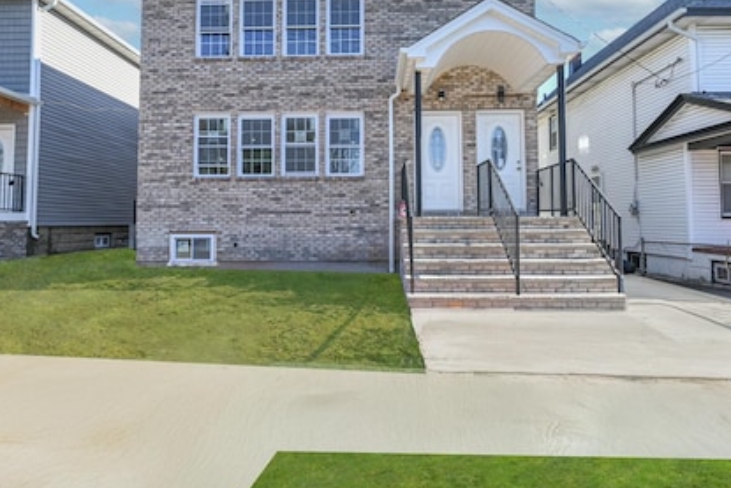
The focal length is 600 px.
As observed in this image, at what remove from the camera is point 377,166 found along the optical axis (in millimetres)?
12989

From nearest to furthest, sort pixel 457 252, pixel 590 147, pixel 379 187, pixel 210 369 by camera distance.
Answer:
pixel 210 369
pixel 457 252
pixel 379 187
pixel 590 147

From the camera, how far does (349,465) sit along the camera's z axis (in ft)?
12.4

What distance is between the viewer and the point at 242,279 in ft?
34.5

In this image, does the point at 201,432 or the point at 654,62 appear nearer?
the point at 201,432

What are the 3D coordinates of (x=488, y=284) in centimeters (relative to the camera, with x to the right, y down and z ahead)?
(179, 57, 887)

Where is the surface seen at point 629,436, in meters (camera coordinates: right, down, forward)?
(1.83, 1.32, 4.32)

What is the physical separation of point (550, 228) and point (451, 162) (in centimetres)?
316

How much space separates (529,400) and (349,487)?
2.11 metres

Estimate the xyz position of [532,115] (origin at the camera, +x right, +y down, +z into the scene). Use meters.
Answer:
(3.63, -2.80, 12.95)

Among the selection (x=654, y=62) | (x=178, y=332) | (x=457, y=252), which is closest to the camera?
(x=178, y=332)

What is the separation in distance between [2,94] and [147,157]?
4154mm

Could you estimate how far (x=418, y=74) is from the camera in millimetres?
11039

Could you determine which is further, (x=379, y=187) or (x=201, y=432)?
(x=379, y=187)

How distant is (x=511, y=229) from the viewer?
958 centimetres

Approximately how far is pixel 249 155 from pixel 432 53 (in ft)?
15.8

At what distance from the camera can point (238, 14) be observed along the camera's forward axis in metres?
13.2

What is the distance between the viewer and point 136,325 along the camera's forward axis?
747 cm

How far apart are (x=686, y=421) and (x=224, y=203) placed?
1048cm

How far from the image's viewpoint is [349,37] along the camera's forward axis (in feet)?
42.9

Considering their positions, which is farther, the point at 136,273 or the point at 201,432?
the point at 136,273

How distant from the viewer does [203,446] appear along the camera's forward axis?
4.08 meters

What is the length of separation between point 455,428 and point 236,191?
9.77 meters
